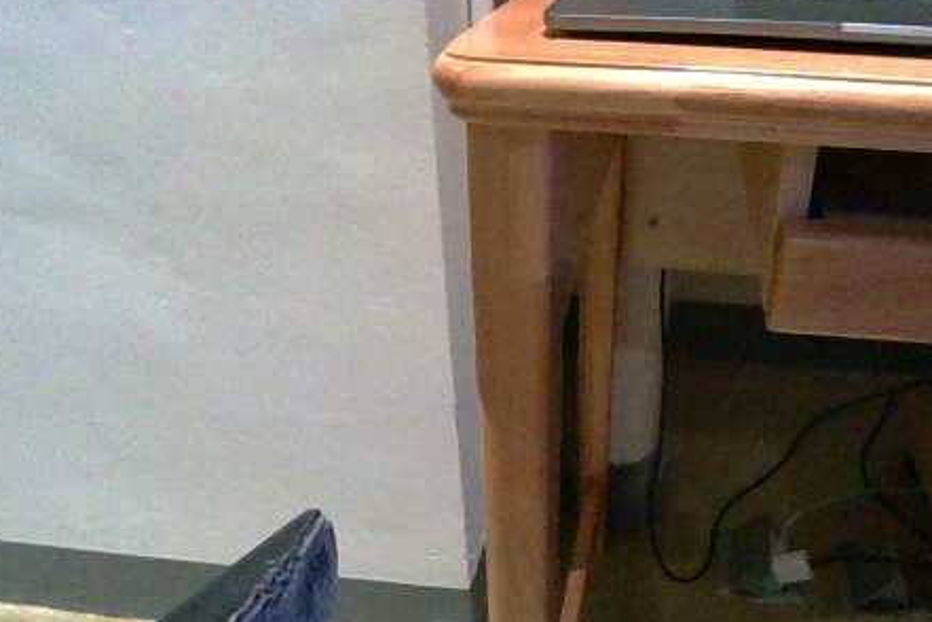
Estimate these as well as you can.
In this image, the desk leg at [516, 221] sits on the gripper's left.
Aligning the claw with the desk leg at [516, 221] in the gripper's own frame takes 4.1 cm to the left and 5.6 cm down.
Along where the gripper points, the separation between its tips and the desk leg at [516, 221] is 26.9 cm.
